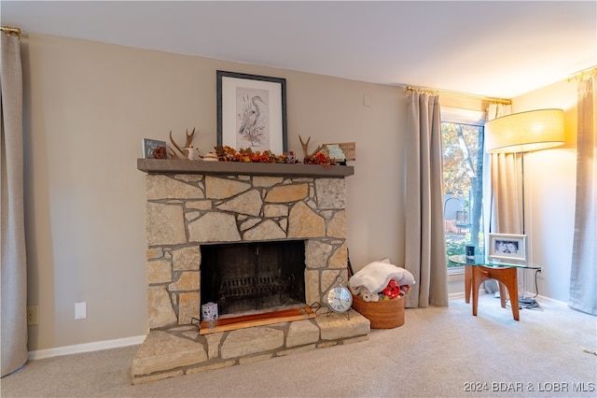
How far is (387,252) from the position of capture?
280 centimetres

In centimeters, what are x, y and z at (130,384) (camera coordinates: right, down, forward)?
(-101, 111, 161)

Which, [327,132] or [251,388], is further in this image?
[327,132]

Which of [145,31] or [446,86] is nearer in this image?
[145,31]

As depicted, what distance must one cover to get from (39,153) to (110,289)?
1.10 m

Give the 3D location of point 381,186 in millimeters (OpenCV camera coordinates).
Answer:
(852, -130, 2783)

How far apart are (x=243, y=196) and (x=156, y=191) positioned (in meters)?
0.62

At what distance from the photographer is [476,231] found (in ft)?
10.6

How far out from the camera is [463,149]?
3225 mm

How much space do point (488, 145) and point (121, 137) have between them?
3506mm

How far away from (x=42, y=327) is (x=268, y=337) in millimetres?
1608

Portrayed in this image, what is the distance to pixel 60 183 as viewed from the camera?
1.96m

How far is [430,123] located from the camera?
283 centimetres

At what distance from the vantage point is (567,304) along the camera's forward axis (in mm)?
2711

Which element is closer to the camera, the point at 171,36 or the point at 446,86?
the point at 171,36

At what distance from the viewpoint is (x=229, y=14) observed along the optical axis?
174 cm

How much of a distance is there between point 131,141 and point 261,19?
1.32 m

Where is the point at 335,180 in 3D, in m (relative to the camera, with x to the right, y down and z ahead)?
(0.32, -0.16, 2.34)

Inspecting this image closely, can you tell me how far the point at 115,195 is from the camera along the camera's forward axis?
2.06 meters

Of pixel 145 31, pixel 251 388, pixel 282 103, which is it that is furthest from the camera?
pixel 282 103

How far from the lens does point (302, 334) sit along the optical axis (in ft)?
6.38

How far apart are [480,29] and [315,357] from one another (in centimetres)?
257

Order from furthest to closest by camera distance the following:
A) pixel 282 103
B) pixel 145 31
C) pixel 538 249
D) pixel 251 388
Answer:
1. pixel 538 249
2. pixel 282 103
3. pixel 145 31
4. pixel 251 388
